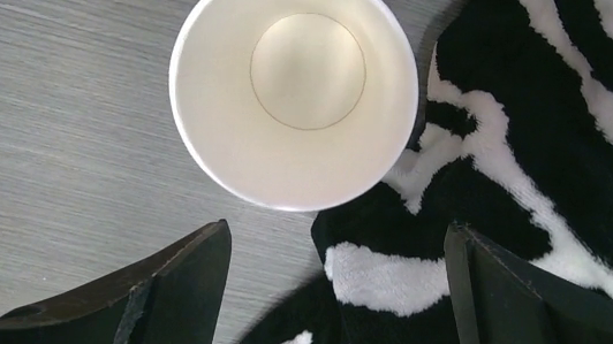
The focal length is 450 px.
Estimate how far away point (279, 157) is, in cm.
21.2
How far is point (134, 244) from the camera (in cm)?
30.3
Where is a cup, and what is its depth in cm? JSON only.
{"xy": [293, 70], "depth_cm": 24.3}
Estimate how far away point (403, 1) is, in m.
0.26
